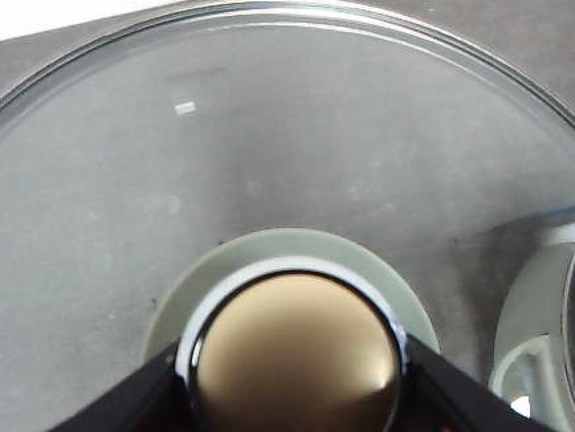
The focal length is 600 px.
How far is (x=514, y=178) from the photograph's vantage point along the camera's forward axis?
0.502m

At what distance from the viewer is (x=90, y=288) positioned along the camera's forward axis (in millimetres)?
481

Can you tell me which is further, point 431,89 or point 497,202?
point 431,89

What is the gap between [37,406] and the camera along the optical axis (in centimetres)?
44.5

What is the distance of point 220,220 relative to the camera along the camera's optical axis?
0.500 m

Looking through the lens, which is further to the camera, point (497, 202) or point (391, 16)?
point (497, 202)

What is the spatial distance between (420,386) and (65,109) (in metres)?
0.512

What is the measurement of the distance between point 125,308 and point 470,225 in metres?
0.284

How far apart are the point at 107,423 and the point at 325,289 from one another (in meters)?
0.043

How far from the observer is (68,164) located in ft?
1.732

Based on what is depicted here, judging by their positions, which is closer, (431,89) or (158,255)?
(158,255)

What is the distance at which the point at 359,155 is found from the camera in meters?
0.521

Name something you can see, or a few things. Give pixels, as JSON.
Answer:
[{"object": "round glass lid", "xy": [259, 168]}]

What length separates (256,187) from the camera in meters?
0.513

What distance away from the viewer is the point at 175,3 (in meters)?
0.592

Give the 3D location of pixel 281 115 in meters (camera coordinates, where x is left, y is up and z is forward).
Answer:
(0.005, 0.089, 0.541)

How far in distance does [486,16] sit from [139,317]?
40.9 centimetres

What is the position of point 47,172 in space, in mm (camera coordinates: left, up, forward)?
(208, 37, 526)
